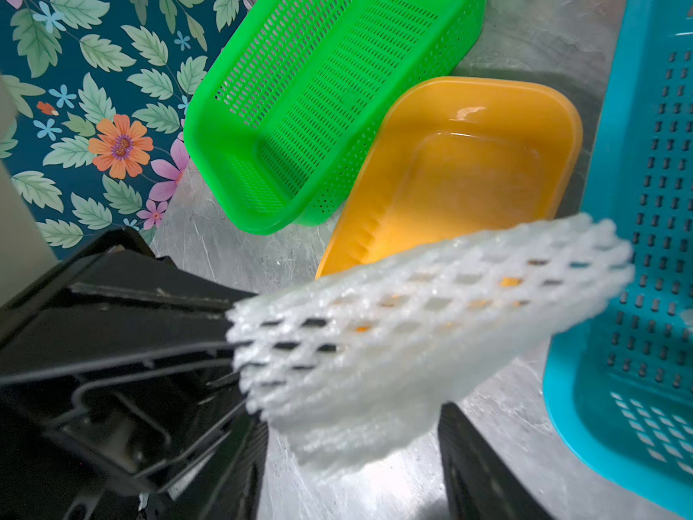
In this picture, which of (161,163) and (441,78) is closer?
(441,78)

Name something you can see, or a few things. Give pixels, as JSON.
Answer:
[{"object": "loose foam net", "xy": [434, 328]}]

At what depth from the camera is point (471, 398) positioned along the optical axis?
26.1 centimetres

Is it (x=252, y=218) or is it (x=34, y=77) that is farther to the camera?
(x=34, y=77)

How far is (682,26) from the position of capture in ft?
0.764

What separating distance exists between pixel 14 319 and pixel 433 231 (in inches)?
11.52

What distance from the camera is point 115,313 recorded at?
0.082m

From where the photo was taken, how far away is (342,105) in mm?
399

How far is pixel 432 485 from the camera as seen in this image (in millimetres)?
260

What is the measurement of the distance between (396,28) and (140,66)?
446 mm

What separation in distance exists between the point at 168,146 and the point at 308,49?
34.8 centimetres

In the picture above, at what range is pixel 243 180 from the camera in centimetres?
37.9

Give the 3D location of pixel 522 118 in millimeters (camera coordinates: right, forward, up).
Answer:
(157, 258, 117)

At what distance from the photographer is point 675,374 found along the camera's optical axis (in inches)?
8.14

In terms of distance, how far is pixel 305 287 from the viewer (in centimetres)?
7.7

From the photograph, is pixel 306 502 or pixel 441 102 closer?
pixel 441 102

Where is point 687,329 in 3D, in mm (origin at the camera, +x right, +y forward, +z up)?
(242, 210, -46)

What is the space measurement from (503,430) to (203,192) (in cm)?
51.7
